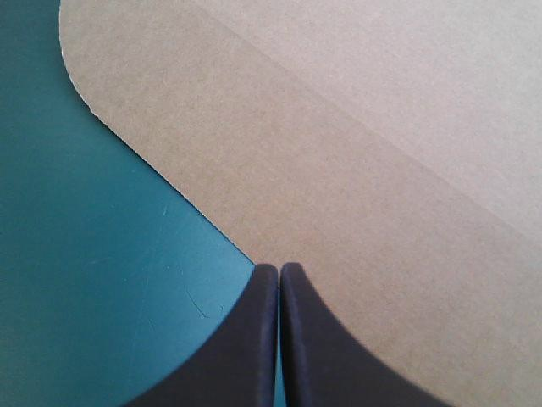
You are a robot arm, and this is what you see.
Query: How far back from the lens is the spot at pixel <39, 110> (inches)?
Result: 11.2 in
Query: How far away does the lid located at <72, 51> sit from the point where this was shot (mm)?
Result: 298 mm
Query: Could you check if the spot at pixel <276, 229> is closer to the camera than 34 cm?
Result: yes
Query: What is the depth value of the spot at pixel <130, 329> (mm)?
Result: 224 mm
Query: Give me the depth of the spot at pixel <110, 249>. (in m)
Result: 0.242 m
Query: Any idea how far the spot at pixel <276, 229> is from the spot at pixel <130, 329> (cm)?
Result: 9.4 cm
